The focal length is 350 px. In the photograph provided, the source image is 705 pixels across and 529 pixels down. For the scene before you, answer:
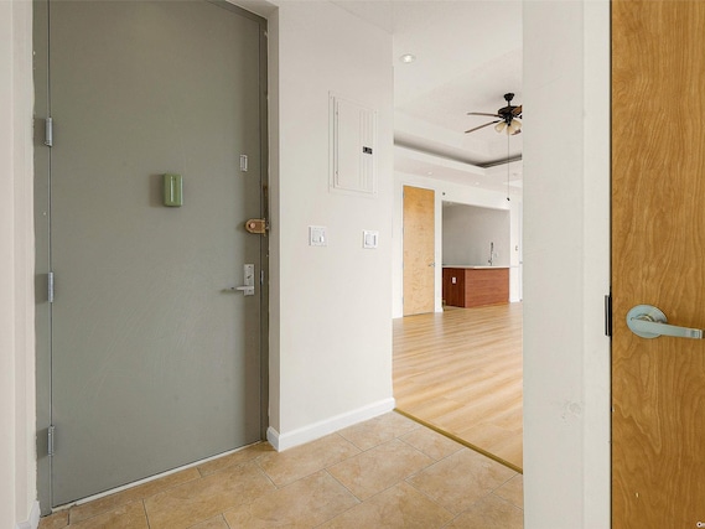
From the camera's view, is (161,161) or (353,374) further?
(353,374)

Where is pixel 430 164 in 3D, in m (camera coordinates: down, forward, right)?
(-1.76, 6.18, 1.36)

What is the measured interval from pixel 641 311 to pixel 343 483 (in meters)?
1.59

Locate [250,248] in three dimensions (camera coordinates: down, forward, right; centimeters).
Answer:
(-10, 209, -61)

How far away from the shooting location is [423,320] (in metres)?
6.31

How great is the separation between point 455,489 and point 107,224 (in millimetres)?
2117

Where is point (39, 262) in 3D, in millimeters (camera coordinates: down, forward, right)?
(-12, 1508, -1378)

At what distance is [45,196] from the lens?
1.52 metres

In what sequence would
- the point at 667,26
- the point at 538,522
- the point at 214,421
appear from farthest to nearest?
the point at 214,421 > the point at 538,522 > the point at 667,26

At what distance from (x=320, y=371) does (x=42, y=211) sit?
5.37ft

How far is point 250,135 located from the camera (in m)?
2.08

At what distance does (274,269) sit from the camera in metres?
2.10

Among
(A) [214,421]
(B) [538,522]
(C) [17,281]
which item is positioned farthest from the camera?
(A) [214,421]

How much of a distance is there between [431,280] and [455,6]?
5305mm

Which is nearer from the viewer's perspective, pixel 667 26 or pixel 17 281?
pixel 667 26

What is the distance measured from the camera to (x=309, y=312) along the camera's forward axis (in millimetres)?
2174

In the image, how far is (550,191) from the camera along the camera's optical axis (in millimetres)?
825

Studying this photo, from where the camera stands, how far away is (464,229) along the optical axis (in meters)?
9.81

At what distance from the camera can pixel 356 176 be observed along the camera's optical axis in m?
2.37

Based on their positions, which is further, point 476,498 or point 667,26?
point 476,498

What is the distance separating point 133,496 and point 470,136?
22.2 ft

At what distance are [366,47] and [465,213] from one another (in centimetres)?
789

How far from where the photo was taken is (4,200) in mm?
1041
